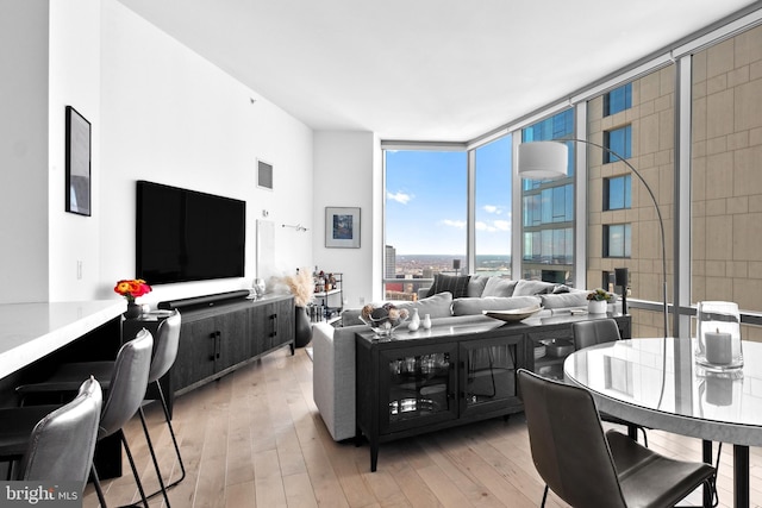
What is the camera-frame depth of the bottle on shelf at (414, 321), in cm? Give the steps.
Opposite edges: (418, 309), (411, 331)
True span across the line of sight ≈ 14.8 cm
Span in pixels = √((418 - 411)² + (331 - 309)²) = 23 px
Focal length ≈ 440 px
Distance from the camera = focal length · true span / span in pixels = 440 · 14.8 / 23 = 283.1 cm
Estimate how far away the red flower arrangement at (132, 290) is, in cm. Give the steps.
Opposite edges: (113, 290), (152, 289)
True span across the line of sight ≈ 26.4 cm
Span in pixels = √((152 - 113)² + (290 - 289)²) = 39 px
Distance from the camera = focal length · true span / span in pixels = 440 · 26.4 / 39 = 297.8 cm
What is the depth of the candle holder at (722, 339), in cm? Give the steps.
Opposite edges: (719, 300), (719, 368)
True span across the line of sight ≈ 25.2 cm
Span in pixels = 368 - 300 = 68 px
Distance from the camera = focal length · true span / span in pixels = 440 · 25.2 / 68 = 163.1 cm
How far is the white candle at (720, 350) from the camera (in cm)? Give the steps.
Opposite edges: (718, 331), (718, 366)
True span across the line of sight ≈ 12.9 cm
Span in pixels = 366 - 331 = 35 px
Distance from the camera = focal length · true span / span in pixels = 440 · 12.9 / 35 = 162.2 cm
